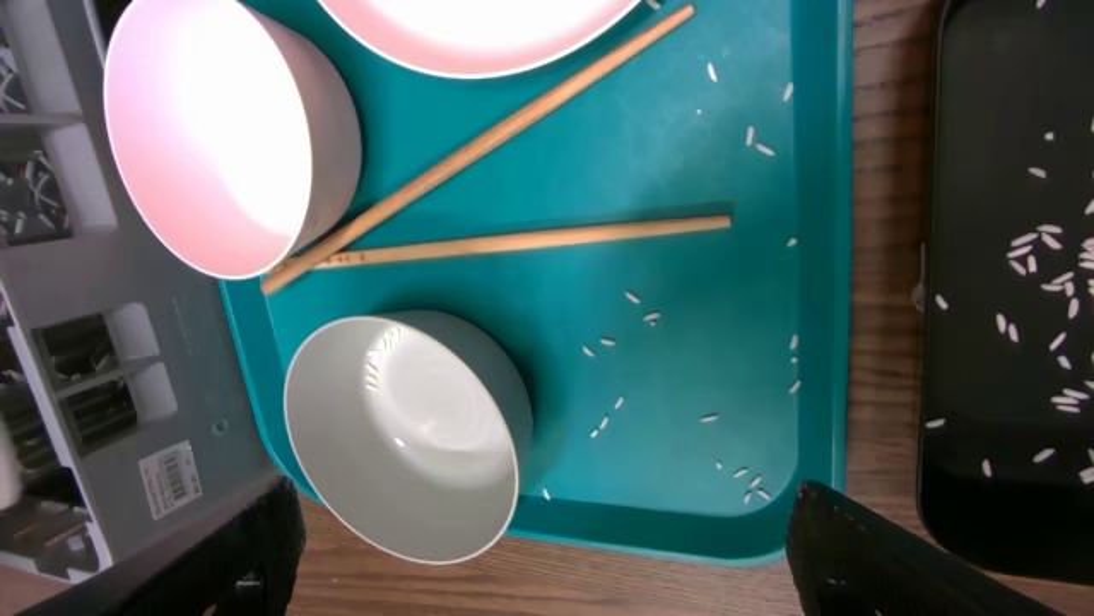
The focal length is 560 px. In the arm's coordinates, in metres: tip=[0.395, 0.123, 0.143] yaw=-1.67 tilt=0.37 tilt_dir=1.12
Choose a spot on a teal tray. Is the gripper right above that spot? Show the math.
Teal tray: pixel (628, 159)
Going straight down, the gripper lands at: (665, 291)
Offset right in the picture ≈ -0.018 m
Offset up in the picture ≈ 0.050 m
Picture right, in the arm's axes = (cos(yaw), sin(yaw)) = (cos(-1.67), sin(-1.67)) = (-0.099, -0.995)
Picture up, in the arm's axes = (-sin(yaw), cos(yaw)) = (0.995, -0.099)
Move = offset right · picture right + offset up · picture up = -0.018 · (-0.099, -0.995) + 0.050 · (0.995, -0.099) = (0.052, 0.013) m
Target = tip + move = (0.395, 0.123) + (0.052, 0.013) = (0.447, 0.136) m
Length of the move = √(0.052² + 0.013²) = 0.054 m
Lined up (within 0.02 m)? 0.054 ≥ 0.02, so no
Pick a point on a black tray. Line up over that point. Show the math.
Black tray: pixel (1012, 521)
Going straight down, the gripper lands at: (665, 291)
Offset right in the picture ≈ 0.130 m
Offset up in the picture ≈ -0.072 m
Picture right, in the arm's axes = (cos(yaw), sin(yaw)) = (cos(-1.67), sin(-1.67)) = (-0.099, -0.995)
Picture up, in the arm's axes = (-sin(yaw), cos(yaw)) = (0.995, -0.099)
Move = offset right · picture right + offset up · picture up = 0.130 · (-0.099, -0.995) + (-0.072) · (0.995, -0.099) = (-0.085, -0.122) m
Target = tip + move = (0.395, 0.123) + (-0.085, -0.122) = (0.310, 0.001) m
Length of the move = √((-0.085)² + (-0.122)²) = 0.149 m
Lined up before the move (within 0.02 m)? 0.149 ≥ 0.02, so no
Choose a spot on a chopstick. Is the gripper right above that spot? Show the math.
Chopstick: pixel (491, 139)
Going straight down, the gripper lands at: (665, 291)
Offset right in the picture ≈ -0.074 m
Offset up in the picture ≈ 0.058 m
Picture right, in the arm's axes = (cos(yaw), sin(yaw)) = (cos(-1.67), sin(-1.67)) = (-0.099, -0.995)
Picture up, in the arm's axes = (-sin(yaw), cos(yaw)) = (0.995, -0.099)
Move = offset right · picture right + offset up · picture up = -0.074 · (-0.099, -0.995) + 0.058 · (0.995, -0.099) = (0.065, 0.068) m
Target = tip + move = (0.395, 0.123) + (0.065, 0.068) = (0.460, 0.191) m
Length of the move = √(0.065² + 0.068²) = 0.094 m
Lined up (within 0.02 m)? 0.094 ≥ 0.02, so no
